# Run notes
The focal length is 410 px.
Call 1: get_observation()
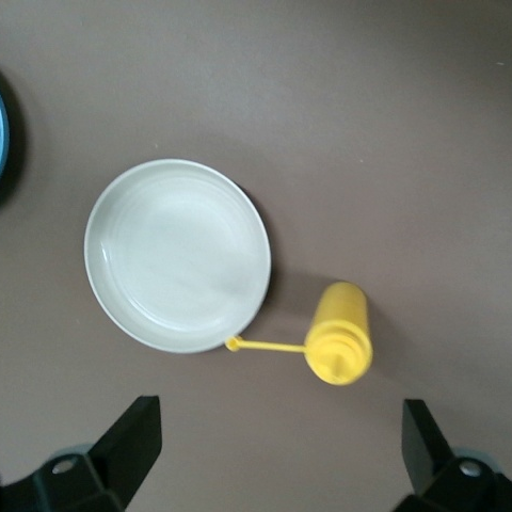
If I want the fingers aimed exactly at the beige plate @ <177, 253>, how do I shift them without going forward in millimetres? 130 millimetres left / 32 millimetres up.
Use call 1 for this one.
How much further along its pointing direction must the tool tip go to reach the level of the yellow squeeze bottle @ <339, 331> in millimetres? 126 millimetres.
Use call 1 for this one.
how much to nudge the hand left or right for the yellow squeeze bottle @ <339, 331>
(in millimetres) 31 millimetres right.
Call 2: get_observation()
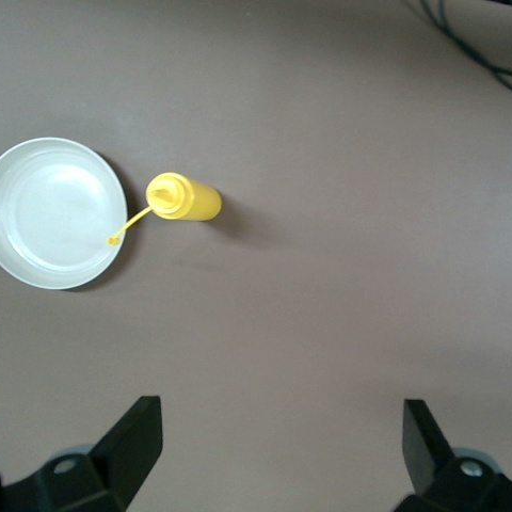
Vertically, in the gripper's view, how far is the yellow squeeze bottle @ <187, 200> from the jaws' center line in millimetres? 88 millimetres up.
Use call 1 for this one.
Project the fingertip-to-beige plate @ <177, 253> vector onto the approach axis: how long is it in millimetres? 281 millimetres.
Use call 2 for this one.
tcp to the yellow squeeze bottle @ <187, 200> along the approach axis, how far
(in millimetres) 276 millimetres.
